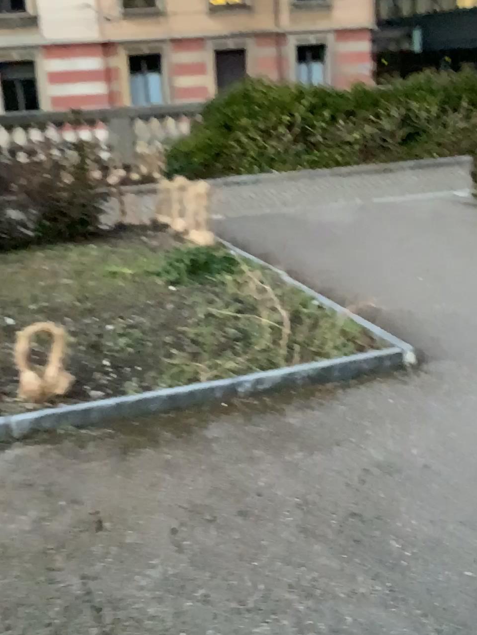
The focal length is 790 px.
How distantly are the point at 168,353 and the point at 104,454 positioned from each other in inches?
36.9

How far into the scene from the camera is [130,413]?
3427 mm

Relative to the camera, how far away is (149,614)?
2181 millimetres

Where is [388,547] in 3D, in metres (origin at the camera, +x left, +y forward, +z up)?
(-0.45, 2.41, -0.70)

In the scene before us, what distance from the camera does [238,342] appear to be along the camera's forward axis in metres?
4.07

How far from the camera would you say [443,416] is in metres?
3.22

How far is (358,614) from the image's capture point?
213cm

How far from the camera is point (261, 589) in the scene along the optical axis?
2.26 m

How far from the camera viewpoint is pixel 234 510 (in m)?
2.67

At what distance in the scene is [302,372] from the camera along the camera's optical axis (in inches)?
137

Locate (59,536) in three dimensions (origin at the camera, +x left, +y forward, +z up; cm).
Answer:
(58, 258, -71)

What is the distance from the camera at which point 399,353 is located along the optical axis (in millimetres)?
3652

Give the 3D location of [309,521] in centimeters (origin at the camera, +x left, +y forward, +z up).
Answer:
(-23, 258, -66)
